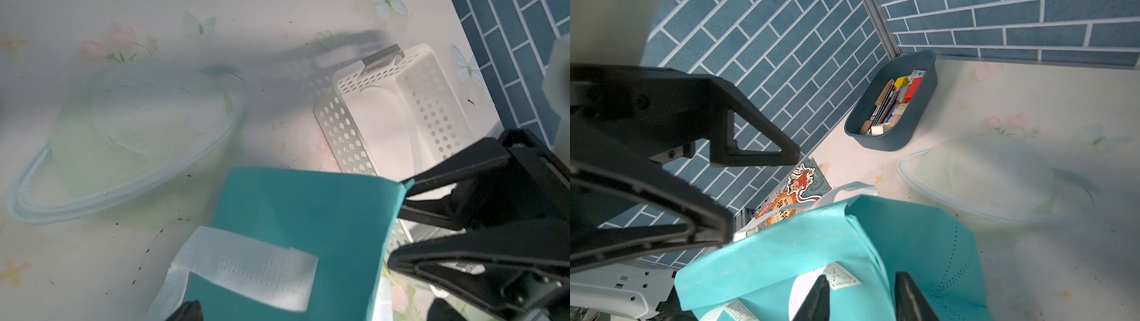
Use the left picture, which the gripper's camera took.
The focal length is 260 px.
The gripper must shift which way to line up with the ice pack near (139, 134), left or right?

From what I can see, left.

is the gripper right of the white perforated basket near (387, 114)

no

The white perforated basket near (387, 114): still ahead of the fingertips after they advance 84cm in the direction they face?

no

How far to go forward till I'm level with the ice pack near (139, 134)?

Approx. 22.0cm.

